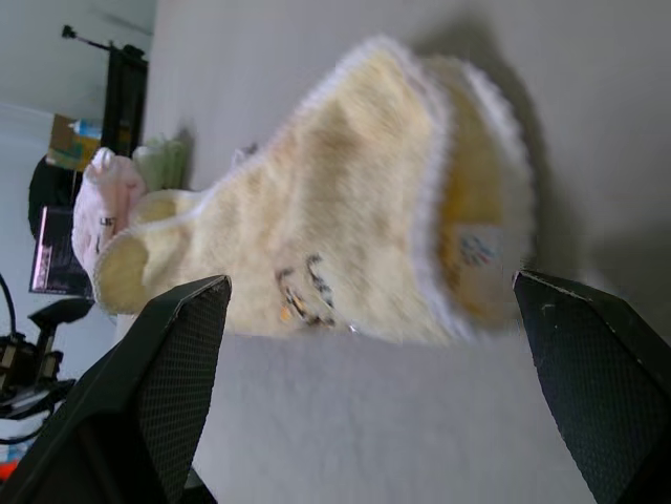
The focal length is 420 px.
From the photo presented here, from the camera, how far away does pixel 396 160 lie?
0.131 meters

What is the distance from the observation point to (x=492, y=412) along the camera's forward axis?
0.396 ft

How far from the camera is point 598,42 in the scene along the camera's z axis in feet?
0.350

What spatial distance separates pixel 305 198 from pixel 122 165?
1.208 ft

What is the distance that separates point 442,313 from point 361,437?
0.092 m

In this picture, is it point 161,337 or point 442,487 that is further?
point 442,487

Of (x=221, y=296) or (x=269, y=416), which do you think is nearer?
(x=221, y=296)

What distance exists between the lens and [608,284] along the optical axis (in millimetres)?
101

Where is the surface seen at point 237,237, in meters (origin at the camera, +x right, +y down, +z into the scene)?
(-0.049, -0.007, 0.222)

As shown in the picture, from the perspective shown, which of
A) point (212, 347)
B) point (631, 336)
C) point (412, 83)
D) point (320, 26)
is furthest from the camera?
point (320, 26)

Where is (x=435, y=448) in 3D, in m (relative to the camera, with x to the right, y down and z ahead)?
(0.036, 0.067, 0.140)

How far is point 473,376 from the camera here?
126 mm

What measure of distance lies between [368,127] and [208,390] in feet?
0.322

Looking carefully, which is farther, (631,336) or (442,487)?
(442,487)

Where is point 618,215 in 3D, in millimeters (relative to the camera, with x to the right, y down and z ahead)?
(70, -9, 100)

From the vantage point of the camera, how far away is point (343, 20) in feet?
0.675

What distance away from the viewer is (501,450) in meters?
0.118

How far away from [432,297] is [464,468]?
61 mm

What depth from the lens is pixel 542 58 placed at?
0.387 feet

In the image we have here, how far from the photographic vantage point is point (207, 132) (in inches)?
15.31

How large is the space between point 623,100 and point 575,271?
0.044 metres

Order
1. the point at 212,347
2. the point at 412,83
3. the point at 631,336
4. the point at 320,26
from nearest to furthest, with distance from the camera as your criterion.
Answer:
the point at 631,336 → the point at 212,347 → the point at 412,83 → the point at 320,26

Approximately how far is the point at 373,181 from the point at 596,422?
9.0cm
